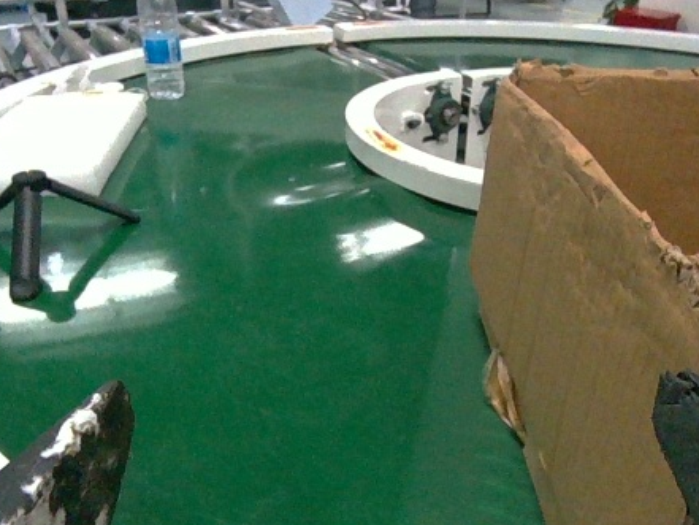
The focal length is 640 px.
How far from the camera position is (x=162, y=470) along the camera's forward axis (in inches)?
15.06

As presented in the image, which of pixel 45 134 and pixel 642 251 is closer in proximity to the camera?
pixel 642 251

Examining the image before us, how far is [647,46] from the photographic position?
1.50 metres

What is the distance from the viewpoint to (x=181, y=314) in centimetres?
52.6

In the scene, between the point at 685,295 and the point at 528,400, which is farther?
the point at 528,400

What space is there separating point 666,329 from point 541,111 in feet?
0.59

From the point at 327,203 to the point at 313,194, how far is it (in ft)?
0.10

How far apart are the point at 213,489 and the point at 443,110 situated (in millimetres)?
836

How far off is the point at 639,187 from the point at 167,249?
0.42 metres

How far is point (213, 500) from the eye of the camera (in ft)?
1.19

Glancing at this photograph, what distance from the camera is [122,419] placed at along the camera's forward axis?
98 millimetres

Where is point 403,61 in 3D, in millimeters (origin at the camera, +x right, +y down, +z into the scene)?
(114, -428, 1354)

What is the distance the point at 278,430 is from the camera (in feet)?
1.36

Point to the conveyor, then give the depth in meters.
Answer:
(268, 337), 0.500 meters

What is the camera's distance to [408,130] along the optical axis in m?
1.04

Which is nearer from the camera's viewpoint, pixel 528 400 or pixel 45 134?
pixel 528 400

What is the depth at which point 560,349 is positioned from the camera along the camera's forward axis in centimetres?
31.1

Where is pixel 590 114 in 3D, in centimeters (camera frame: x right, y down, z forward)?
(16.8, -10.3, 44.6)
